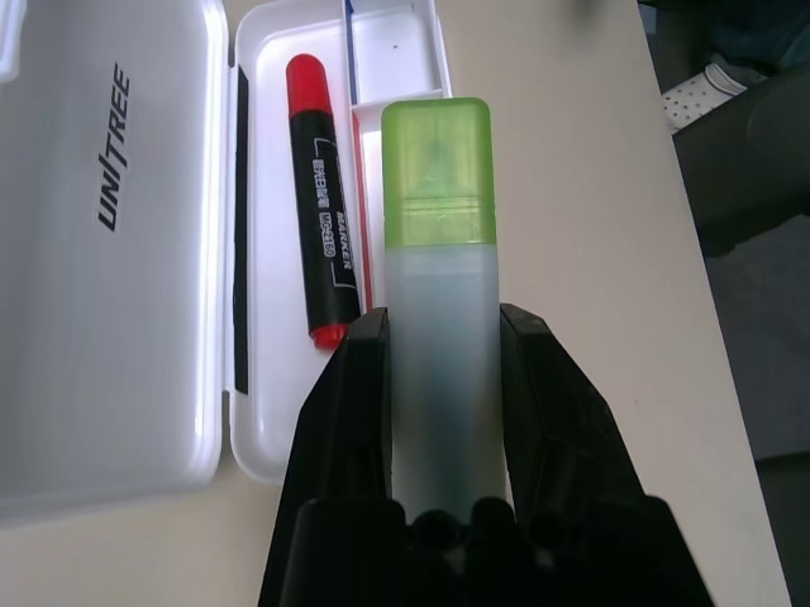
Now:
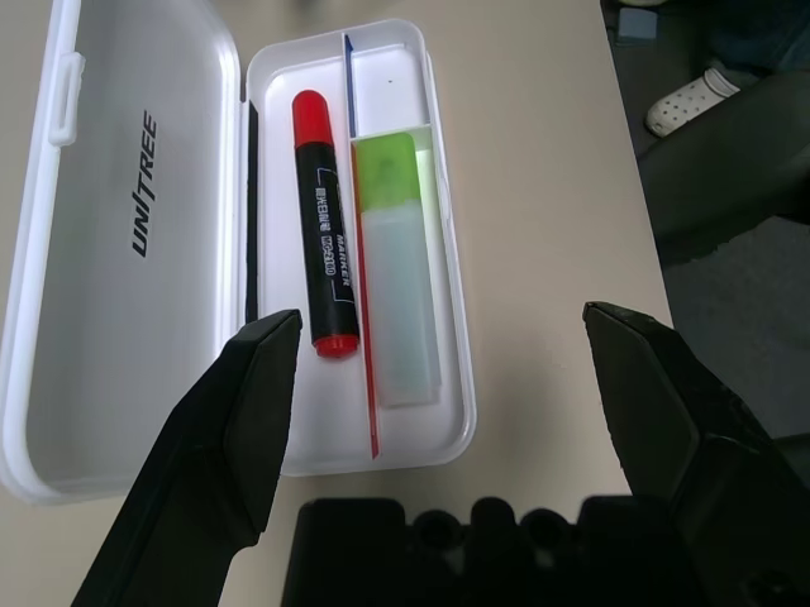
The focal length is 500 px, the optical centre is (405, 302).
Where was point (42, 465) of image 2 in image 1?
out of view
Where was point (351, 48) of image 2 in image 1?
[351, 10]
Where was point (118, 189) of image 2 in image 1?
[82, 151]
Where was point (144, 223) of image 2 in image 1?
[114, 192]
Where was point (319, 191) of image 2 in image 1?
[316, 163]
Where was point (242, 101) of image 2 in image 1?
[230, 66]
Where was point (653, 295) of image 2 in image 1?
[693, 280]
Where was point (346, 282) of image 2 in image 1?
[347, 265]
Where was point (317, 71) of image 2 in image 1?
[314, 35]
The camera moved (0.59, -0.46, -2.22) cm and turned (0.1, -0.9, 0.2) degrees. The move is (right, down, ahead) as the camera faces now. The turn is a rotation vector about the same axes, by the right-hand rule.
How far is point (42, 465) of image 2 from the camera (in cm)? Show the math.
Match in image 1: out of view, so can't triangulate
Depth ≈ 11.1 cm
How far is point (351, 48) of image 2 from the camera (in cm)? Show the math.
Match in image 1: (351, 10)
Lens distortion: small
Corrected for the turn = (351, 10) rotated by (-0.1, 0.9, -0.2) degrees = (358, 12)
Disparity in y = 12 - 48 = -36 px
Pixels from centre = 12 - 302 = -290 px
Depth = (focal length * move down - pixels from centre * move ahead) / disparity = (500 * (-0.46) - (-290) * (-2.22)) / (-36) = (-230 - 643.8) / (-36) = -873.8 / (-36) = 24.3 cm
